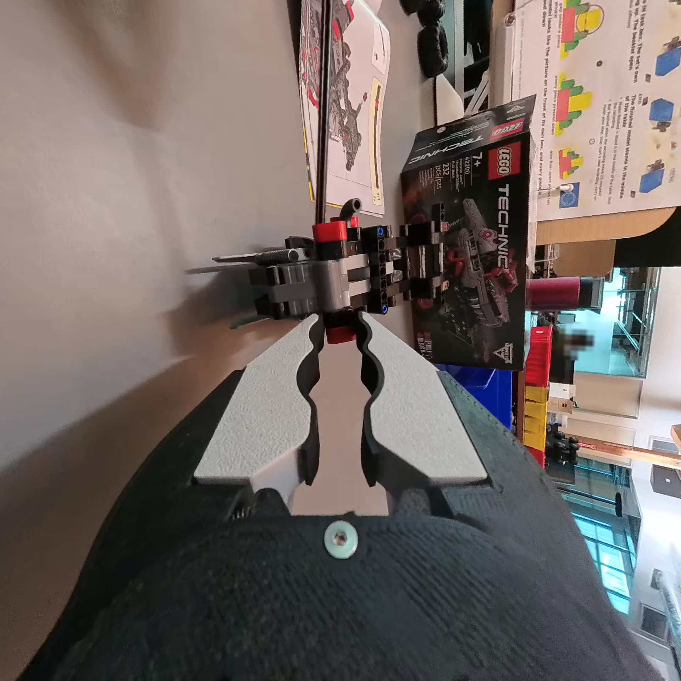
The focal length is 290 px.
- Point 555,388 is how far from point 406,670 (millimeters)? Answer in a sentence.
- Measured point to point, point 406,670 and point 555,388 are 2466mm apart.
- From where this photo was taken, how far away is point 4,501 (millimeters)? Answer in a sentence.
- The depth of point 4,501 is 112mm.
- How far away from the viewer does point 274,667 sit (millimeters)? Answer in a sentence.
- Looking through the camera, point 274,667 is about 37mm away.
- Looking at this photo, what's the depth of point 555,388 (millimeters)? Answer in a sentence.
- Point 555,388 sits 1986mm from the camera.
